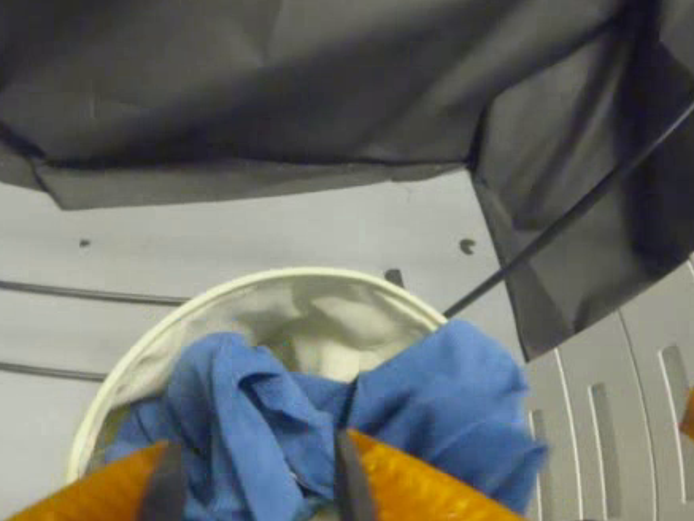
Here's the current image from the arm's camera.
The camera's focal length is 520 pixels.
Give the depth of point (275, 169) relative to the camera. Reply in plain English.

Point (275, 169) has a depth from the camera of 98.6 centimetres.

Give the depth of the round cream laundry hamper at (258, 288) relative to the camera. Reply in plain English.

The round cream laundry hamper at (258, 288) has a depth from the camera of 45.9 centimetres.

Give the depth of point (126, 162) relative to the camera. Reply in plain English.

Point (126, 162) has a depth from the camera of 84.6 centimetres.

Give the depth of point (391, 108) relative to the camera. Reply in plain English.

Point (391, 108) has a depth from the camera of 98.3 centimetres.

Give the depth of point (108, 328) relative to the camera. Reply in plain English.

Point (108, 328) has a depth from the camera of 78.2 centimetres.

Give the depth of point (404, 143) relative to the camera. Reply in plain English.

Point (404, 143) has a depth from the camera of 108.6 centimetres.

